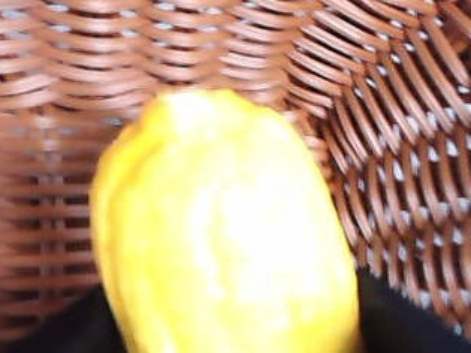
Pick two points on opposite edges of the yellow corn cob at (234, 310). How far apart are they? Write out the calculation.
Real size ≈ 3.8 cm
Opposite edges: (121, 330), (356, 289)
Size in pixels = sqrt((356 - 121)^2 + (330 - 289)^2) = 239 px
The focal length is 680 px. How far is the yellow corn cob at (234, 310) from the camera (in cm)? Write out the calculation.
Depth = focal length * real size / size in pixels = 680 * 3.8 / 239 = 10.8 cm
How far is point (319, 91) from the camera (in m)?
0.22
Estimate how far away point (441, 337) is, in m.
0.10
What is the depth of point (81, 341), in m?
0.10
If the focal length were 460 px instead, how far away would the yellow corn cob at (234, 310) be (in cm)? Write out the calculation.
Depth = focal length * real size / size in pixels = 460 * 3.8 / 239 = 7.3 cm
